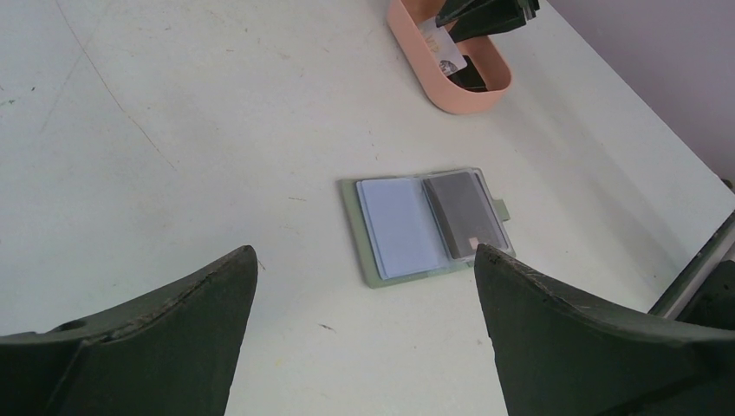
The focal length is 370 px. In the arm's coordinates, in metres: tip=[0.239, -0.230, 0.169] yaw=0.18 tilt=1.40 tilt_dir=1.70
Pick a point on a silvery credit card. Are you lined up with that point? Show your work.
Silvery credit card: at (447, 55)
Where the gripper would land if it went straight down: (307, 331)
Gap right in the image ≈ 0.141 m
Gap up in the image ≈ 0.326 m
Image right, in the arm's axes = (cos(yaw), sin(yaw)) = (cos(0.18), sin(0.18)) = (0.984, 0.179)
Image up, in the arm's axes = (-sin(yaw), cos(yaw)) = (-0.179, 0.984)
Move = gap right × image right + gap up × image up = 0.141 × (0.984, 0.179) + 0.326 × (-0.179, 0.984) = (0.080, 0.346) m
Target = tip + move = (0.239, -0.230) + (0.080, 0.346) = (0.319, 0.116) m
Length of the move = √(0.080² + 0.346²) = 0.355 m
Lined up (within 0.02 m)? 0.355 ≥ 0.02, so no
